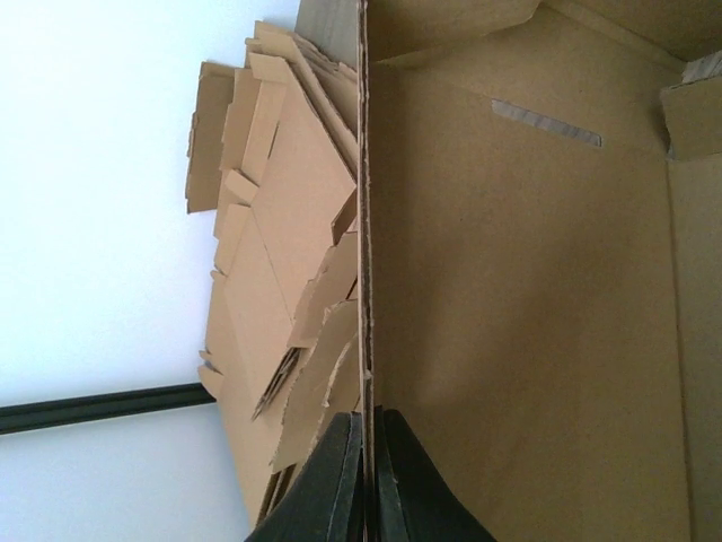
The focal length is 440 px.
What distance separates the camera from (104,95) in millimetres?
479

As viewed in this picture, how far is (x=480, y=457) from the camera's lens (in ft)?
0.434

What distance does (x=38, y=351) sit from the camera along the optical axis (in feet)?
2.033

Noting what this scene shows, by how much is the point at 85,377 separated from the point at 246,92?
0.518m

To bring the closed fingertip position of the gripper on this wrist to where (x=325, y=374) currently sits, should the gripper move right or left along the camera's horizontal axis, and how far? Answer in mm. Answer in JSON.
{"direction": "left", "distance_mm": 28}

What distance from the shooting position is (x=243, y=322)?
0.578 metres

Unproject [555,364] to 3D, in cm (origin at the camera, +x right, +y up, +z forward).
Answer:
(6.4, -3.0, 14.9)

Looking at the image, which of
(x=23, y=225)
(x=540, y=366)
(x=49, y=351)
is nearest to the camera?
(x=540, y=366)

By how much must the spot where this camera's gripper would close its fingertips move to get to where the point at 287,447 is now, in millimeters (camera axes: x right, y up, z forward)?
(-62, -101, 252)

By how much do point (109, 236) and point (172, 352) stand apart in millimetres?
241

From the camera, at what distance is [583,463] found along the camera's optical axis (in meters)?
0.146

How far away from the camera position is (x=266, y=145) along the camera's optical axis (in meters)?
0.499

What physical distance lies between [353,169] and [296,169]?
13.2cm

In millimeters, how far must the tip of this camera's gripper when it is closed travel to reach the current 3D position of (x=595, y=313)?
107

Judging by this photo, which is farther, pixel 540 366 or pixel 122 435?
pixel 122 435

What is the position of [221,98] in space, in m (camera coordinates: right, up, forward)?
(-0.171, 0.209, 0.523)

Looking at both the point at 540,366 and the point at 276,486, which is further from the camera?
the point at 276,486

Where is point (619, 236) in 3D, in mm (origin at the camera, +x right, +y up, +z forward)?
(99, 15, 171)

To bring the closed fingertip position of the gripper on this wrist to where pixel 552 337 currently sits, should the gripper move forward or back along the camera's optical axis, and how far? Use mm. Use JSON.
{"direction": "forward", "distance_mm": 56}

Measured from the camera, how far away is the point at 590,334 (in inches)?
6.20

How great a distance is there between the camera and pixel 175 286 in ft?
2.171

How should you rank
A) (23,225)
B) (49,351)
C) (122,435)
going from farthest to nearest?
(122,435), (49,351), (23,225)

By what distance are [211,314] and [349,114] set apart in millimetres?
456

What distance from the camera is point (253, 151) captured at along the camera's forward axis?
51.5 centimetres

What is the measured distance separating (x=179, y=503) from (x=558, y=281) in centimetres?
67.6

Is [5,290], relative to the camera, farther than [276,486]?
Yes

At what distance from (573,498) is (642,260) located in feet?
0.309
